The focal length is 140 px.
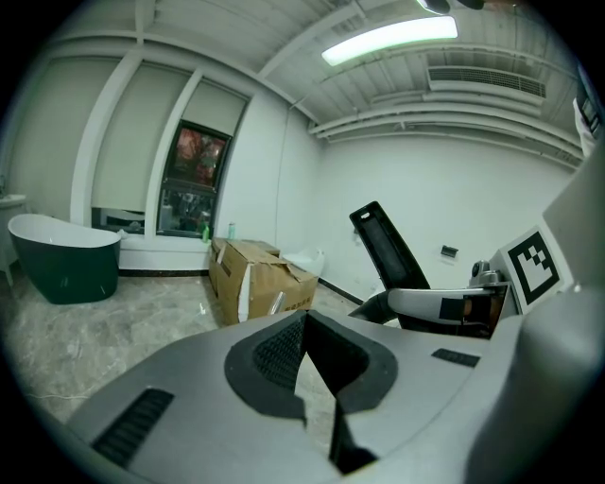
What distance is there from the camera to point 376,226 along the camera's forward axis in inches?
7.21

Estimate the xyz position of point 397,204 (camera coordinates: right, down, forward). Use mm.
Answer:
(1163, -452, 1589)

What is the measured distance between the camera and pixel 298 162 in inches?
84.52

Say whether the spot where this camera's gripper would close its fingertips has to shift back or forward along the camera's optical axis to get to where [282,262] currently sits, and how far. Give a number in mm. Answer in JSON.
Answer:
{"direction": "forward", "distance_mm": 941}

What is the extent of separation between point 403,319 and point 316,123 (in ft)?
9.49

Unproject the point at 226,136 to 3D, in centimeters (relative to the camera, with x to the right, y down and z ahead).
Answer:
(-102.3, -135.3, 147.4)

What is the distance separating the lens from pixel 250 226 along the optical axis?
6.196ft

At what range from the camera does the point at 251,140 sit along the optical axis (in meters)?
1.57

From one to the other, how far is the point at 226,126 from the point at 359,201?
2096 mm

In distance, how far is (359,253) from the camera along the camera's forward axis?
1.90 m

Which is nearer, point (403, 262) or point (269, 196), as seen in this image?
point (403, 262)

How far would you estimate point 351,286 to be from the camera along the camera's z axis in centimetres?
195.0

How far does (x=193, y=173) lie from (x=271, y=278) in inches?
65.09

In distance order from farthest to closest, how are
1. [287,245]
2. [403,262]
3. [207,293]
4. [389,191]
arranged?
1. [287,245]
2. [389,191]
3. [207,293]
4. [403,262]

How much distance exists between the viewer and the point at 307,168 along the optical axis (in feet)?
7.56

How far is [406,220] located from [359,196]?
2.386ft

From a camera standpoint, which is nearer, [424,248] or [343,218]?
[424,248]

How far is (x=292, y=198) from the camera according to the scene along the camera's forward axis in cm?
224.8

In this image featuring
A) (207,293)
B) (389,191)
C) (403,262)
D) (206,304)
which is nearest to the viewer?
(403,262)

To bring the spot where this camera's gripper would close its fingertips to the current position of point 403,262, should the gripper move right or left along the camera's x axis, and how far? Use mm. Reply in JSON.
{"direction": "right", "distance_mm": 109}

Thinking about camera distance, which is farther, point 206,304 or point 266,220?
point 266,220

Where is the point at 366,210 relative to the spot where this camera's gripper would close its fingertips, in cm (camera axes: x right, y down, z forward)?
(8.0, -9.7, 8.3)

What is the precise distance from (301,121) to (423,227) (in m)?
2.40

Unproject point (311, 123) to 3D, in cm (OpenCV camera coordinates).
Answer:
(10.9, -201.5, 204.5)

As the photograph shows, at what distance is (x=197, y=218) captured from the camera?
5.213ft

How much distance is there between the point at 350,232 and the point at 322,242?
0.50m

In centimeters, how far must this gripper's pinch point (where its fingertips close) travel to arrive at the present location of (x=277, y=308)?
29.8
